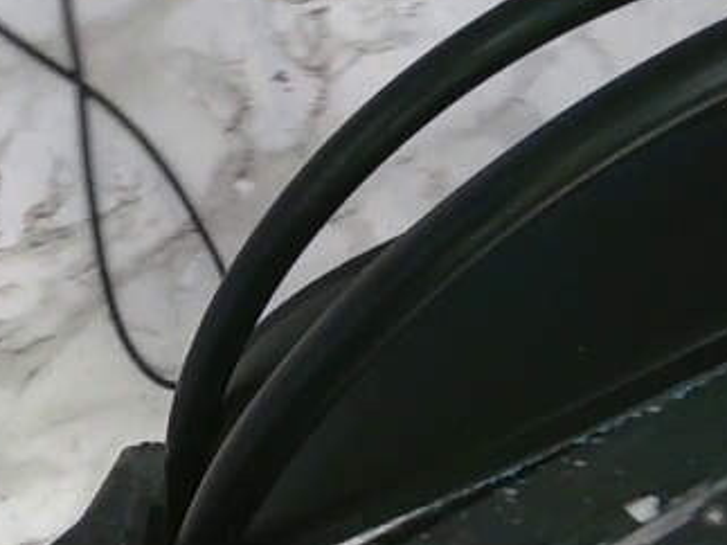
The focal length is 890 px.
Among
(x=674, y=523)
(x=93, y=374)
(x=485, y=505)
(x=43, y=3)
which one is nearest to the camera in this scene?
(x=43, y=3)

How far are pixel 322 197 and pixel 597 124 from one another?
0.03 m

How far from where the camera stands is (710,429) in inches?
18.94

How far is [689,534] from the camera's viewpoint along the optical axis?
487mm

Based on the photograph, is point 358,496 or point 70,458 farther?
point 70,458

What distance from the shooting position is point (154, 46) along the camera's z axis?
1.142 ft

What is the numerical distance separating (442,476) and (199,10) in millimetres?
304

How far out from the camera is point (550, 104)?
421mm

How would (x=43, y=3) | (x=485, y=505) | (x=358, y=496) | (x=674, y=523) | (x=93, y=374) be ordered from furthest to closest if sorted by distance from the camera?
(x=674, y=523)
(x=485, y=505)
(x=93, y=374)
(x=43, y=3)
(x=358, y=496)

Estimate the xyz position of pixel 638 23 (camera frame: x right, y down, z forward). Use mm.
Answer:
(123, -112, 433)

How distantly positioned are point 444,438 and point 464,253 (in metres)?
0.02

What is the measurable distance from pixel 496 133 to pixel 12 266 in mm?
219

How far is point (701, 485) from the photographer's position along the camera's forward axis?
1.592 feet

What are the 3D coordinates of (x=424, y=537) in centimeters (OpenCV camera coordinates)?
(2.9, 12.7, 42.3)

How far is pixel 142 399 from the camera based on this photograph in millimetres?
364

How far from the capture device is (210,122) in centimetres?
36.1

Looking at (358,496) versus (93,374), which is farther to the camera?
(93,374)

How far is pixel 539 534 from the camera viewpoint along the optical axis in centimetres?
44.9

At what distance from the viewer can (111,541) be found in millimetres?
94

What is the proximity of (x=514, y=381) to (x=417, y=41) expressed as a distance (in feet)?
1.06

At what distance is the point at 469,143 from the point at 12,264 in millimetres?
204

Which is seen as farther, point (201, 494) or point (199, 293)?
point (199, 293)

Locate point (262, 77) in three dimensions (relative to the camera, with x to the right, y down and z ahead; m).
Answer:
(-0.042, -0.079, 0.367)
